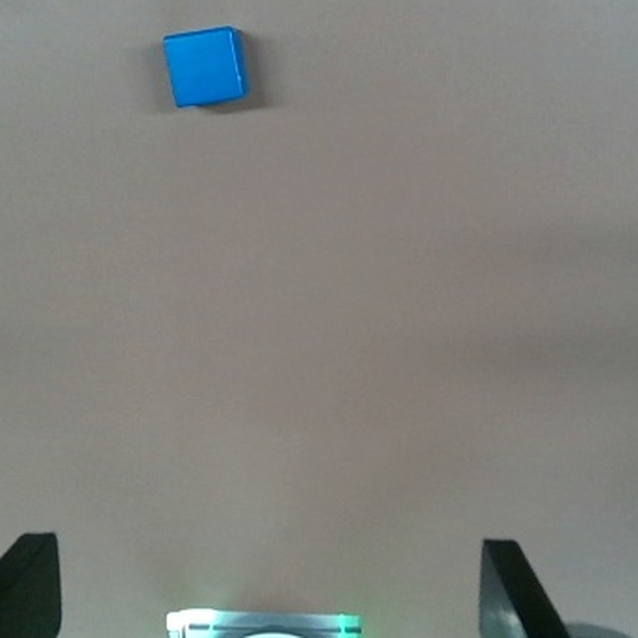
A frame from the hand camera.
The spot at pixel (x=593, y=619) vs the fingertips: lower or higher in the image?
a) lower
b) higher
a)
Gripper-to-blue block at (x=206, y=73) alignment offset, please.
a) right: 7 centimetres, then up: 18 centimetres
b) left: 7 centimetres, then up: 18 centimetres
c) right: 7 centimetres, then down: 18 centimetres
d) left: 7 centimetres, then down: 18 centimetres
b)
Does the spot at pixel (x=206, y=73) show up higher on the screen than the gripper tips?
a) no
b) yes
b)
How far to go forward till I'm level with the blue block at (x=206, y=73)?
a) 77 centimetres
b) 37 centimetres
b)
